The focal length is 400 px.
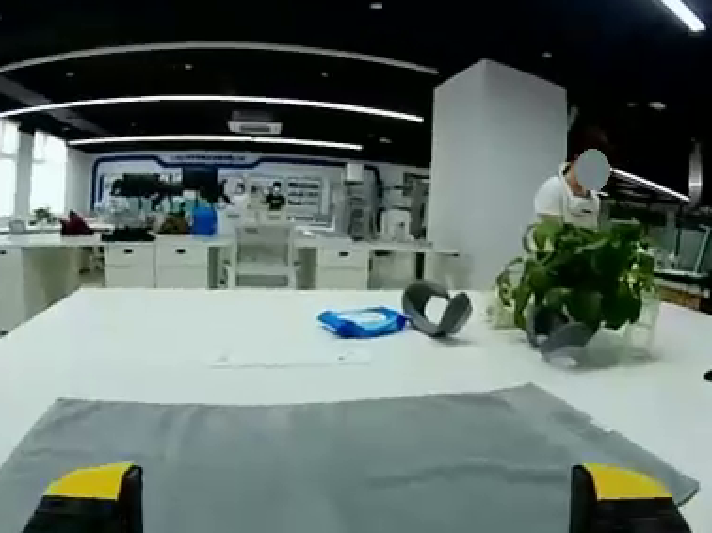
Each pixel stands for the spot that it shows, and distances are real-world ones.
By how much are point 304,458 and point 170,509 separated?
0.492ft

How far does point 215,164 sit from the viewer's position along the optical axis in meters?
5.856

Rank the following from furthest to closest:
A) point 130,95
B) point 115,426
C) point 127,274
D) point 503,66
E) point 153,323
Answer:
point 130,95, point 503,66, point 127,274, point 153,323, point 115,426

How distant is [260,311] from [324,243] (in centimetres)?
207.5

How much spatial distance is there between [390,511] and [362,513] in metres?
0.025

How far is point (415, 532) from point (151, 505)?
0.224m

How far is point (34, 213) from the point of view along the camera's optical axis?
4.466 m

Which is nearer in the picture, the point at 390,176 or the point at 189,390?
the point at 189,390

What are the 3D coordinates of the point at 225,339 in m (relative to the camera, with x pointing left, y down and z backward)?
(0.251, 0.138, -0.726)

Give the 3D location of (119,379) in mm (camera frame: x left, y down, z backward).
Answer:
(350, 160, -496)

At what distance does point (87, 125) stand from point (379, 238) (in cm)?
554.6

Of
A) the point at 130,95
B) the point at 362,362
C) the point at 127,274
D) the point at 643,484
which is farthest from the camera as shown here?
the point at 130,95

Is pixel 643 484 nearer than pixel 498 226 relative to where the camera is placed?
Yes

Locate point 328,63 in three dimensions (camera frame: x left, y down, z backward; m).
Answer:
(0.338, -2.372, -4.223)

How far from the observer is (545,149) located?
3.572 meters

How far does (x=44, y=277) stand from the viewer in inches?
105.25

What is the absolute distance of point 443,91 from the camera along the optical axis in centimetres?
415.9

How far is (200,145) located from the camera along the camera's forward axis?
5855 mm

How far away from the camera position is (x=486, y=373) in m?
0.630

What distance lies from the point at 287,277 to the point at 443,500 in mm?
2655

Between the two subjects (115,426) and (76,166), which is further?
(76,166)

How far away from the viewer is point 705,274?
1.452 metres

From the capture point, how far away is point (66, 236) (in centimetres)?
299.6
